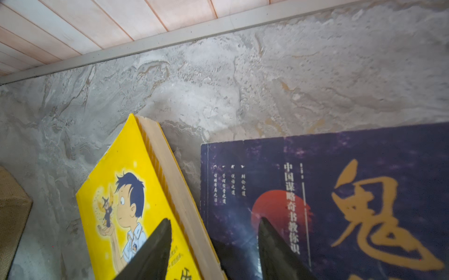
<question>Which of the yellow cover at (x=126, y=206) and the purple book at (x=340, y=194) sits nearer to my fingertips?</question>
<answer>The purple book</answer>
